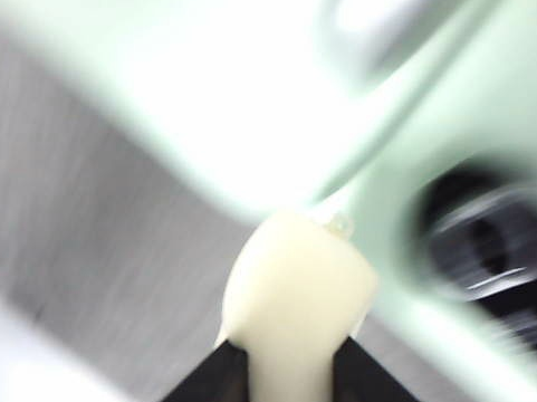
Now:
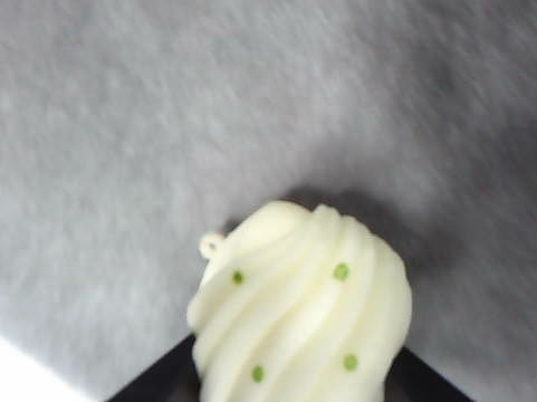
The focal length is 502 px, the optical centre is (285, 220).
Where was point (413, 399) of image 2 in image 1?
on the gripper
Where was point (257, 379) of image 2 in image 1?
out of view
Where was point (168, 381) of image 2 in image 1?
on the gripper
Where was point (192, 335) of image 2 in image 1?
on the gripper
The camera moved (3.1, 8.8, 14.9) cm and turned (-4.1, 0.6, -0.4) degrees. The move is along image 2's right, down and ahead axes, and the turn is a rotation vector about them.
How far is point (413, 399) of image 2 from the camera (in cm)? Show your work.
In image 1: it moves with the camera, so can't triangulate
Depth by eye ≈ 8.6 cm
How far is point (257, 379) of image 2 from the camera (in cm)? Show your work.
In image 1: out of view, so can't triangulate
Depth by eye ≈ 9.2 cm
